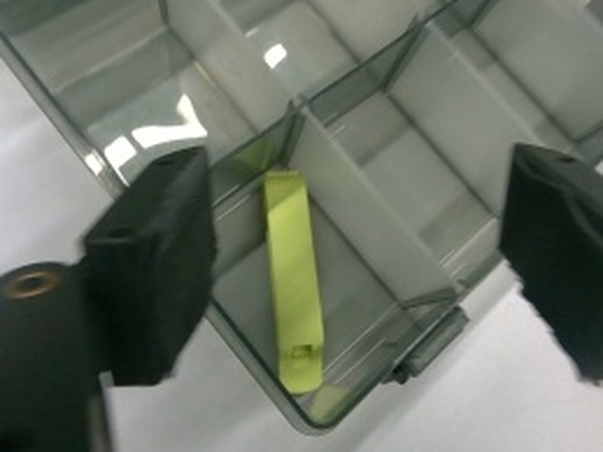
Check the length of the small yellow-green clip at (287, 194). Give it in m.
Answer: roughly 0.066 m
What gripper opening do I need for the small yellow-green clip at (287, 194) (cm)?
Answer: roughly 1.4 cm
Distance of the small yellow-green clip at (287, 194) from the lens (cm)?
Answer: roughly 15.6 cm
